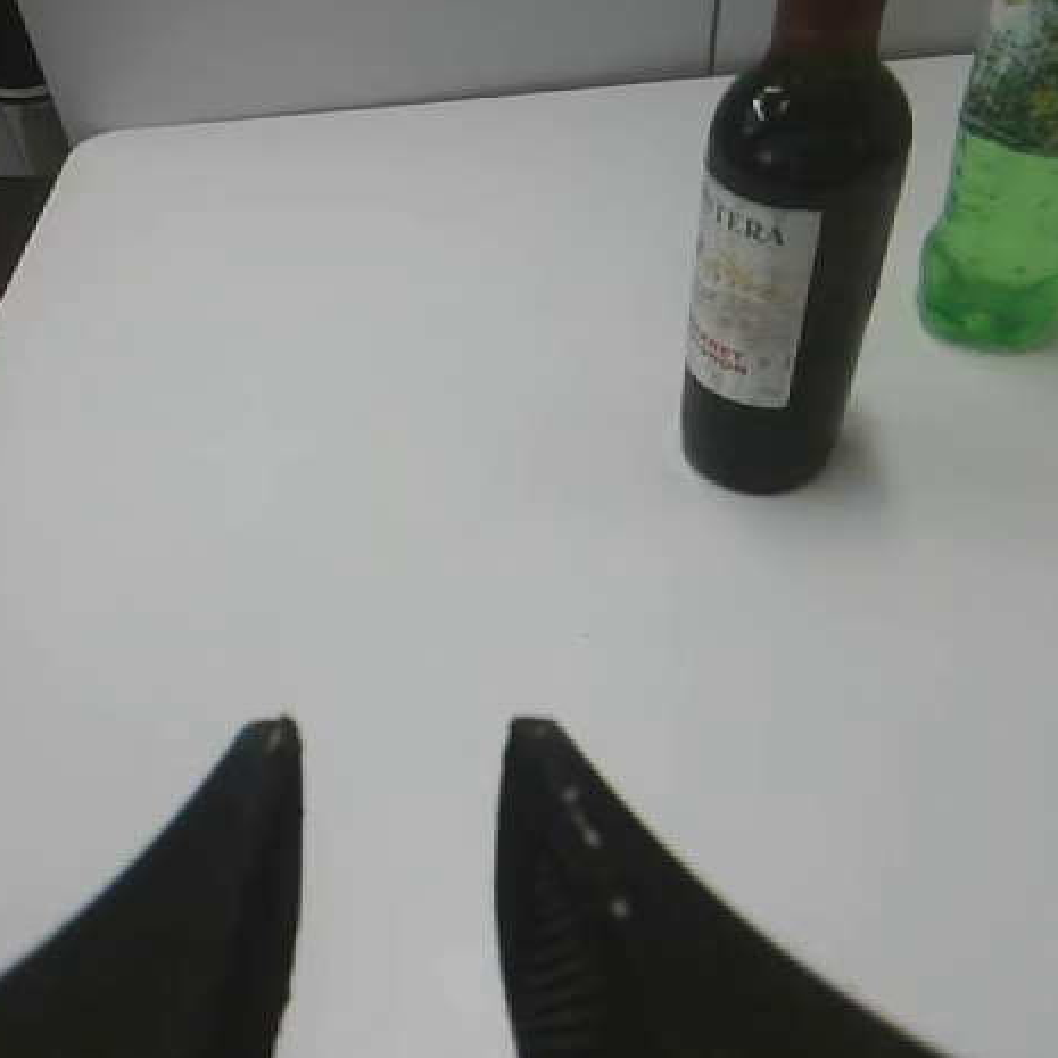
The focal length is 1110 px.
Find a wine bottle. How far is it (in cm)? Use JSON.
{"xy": [813, 128], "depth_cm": 34.9}
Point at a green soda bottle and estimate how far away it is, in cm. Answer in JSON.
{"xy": [1004, 255], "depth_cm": 46.4}
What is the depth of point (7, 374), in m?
0.565
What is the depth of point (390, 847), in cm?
37.5
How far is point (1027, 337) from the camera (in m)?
0.489
